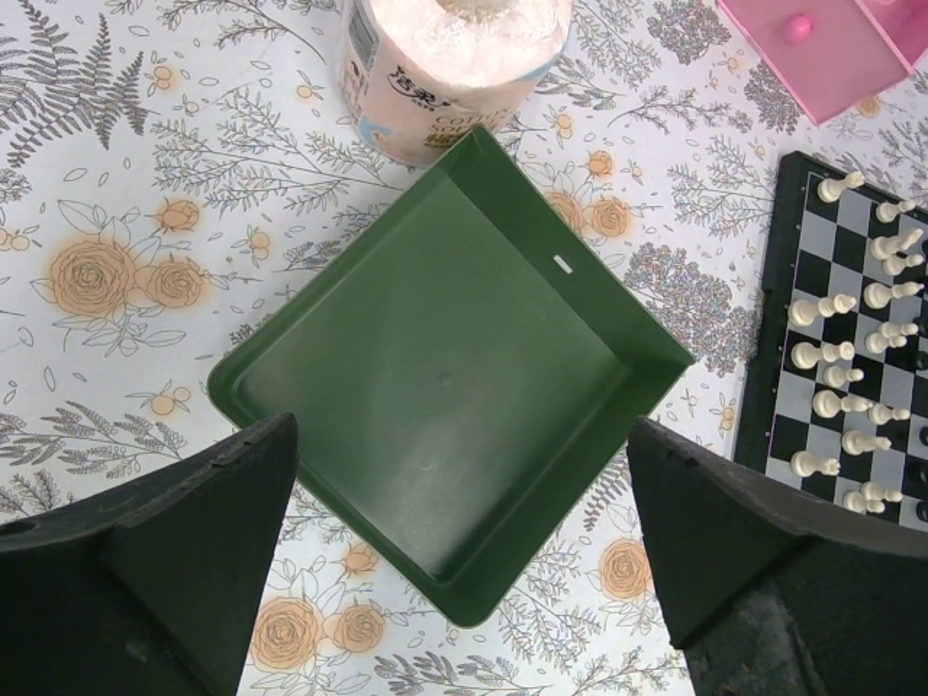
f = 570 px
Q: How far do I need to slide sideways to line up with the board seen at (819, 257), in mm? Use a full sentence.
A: I need to move sideways to line up with the board seen at (819, 257), and the move is 268 mm to the right.
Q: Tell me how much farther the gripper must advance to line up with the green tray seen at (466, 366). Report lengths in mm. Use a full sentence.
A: Depth-wise, along the approach, the green tray seen at (466, 366) lies in front of the fingers by 140 mm.
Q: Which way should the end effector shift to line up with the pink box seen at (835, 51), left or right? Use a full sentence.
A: The lateral correction needed for the pink box seen at (835, 51) is to the right.
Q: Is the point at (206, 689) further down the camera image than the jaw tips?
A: Yes.
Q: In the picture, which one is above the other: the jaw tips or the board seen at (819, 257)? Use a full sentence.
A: In the picture, the board seen at (819, 257) is above the jaw tips.
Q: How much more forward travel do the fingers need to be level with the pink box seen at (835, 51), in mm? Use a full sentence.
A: The approach-axis offset between the TCP and the pink box seen at (835, 51) is 354 mm.
